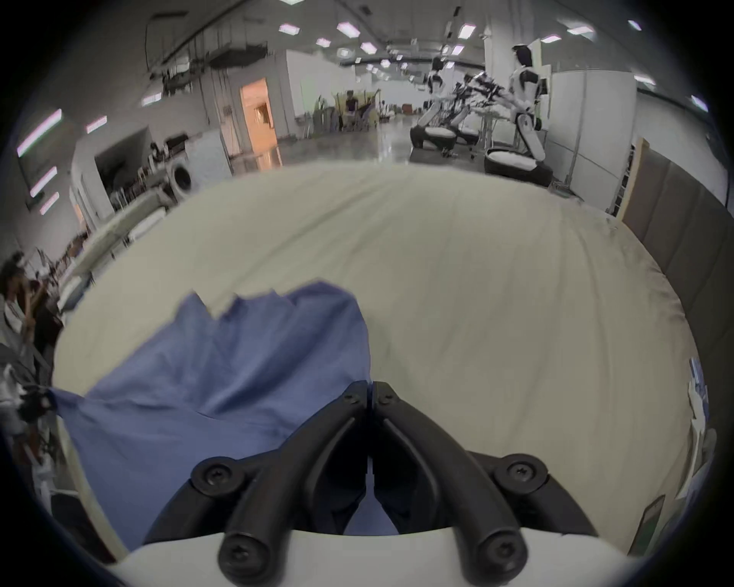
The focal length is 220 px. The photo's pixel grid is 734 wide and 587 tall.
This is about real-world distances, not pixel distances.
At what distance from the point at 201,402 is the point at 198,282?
0.22 m

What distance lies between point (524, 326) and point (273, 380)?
24.6 centimetres

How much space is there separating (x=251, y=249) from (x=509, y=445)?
16.26 inches

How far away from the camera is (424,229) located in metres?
0.32

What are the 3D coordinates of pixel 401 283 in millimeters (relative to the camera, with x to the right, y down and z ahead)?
(39, -12, 245)

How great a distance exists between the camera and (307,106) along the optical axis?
5081 mm

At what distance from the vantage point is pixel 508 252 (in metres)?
0.28

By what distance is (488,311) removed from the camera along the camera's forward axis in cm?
20.8

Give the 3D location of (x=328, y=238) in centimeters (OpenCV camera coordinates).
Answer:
(-5.8, -8.4, 32.0)

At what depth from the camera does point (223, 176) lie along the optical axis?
2.10m

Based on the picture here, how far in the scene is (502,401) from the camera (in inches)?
5.70

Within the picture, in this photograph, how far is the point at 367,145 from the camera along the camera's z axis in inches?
142.88

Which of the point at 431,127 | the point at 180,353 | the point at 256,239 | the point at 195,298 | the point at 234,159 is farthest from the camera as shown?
the point at 234,159

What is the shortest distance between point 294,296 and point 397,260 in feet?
0.44

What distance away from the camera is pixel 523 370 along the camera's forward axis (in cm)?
15.9

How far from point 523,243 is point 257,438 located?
0.42m

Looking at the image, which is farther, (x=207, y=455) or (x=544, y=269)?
(x=544, y=269)

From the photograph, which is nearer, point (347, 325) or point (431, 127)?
point (347, 325)

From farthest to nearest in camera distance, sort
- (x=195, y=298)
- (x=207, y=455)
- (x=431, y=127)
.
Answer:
1. (x=431, y=127)
2. (x=195, y=298)
3. (x=207, y=455)

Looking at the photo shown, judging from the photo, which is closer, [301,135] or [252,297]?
[252,297]

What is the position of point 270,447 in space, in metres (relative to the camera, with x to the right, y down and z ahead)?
(-0.070, 0.111, 0.121)

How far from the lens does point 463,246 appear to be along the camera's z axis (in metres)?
0.29

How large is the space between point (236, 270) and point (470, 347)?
1.054 ft
